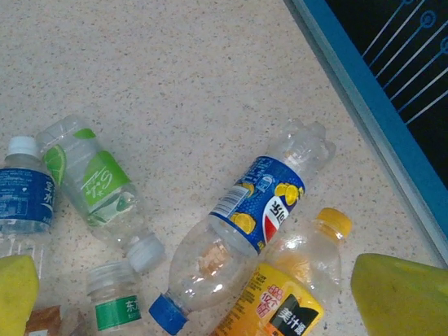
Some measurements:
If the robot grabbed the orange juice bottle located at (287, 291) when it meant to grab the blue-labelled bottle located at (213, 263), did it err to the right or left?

Right.

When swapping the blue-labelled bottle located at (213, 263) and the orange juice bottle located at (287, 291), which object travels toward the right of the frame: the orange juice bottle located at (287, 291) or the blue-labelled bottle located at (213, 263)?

The blue-labelled bottle.

